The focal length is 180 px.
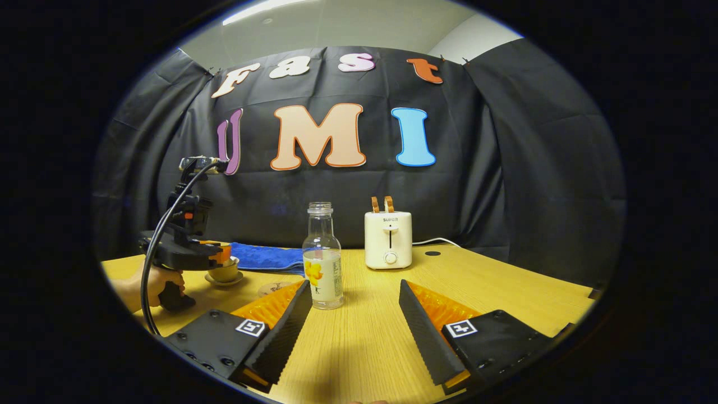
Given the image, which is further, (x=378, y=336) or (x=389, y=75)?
(x=389, y=75)

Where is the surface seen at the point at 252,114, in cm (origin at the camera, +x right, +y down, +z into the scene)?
(-53.3, -51.5, 64.9)

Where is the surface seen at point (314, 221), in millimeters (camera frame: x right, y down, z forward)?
(-73, 28, 275)

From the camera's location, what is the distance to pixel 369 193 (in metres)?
0.694

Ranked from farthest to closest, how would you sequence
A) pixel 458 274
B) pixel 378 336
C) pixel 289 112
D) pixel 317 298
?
pixel 289 112 > pixel 458 274 > pixel 317 298 > pixel 378 336

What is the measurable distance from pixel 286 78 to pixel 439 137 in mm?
872

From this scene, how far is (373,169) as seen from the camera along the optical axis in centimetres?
68.5

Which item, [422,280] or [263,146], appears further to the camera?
[263,146]

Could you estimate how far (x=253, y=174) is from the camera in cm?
67.4

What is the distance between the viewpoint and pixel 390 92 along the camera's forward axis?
69.0 cm

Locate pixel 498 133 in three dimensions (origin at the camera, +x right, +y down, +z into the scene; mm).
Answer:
(682, -407, 615)

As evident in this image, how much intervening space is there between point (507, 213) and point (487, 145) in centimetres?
37.8

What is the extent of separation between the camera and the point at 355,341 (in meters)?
0.169

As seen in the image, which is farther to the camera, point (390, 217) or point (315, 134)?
point (315, 134)

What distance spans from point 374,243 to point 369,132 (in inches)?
19.95

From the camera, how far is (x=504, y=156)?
60.6 centimetres

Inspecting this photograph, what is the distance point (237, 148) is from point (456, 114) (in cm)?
106.9

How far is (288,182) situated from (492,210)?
913mm

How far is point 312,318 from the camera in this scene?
0.228 m

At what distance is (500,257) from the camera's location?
60.2 cm

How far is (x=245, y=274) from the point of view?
0.372 metres

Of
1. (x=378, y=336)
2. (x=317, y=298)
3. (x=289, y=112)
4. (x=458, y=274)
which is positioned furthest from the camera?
(x=289, y=112)
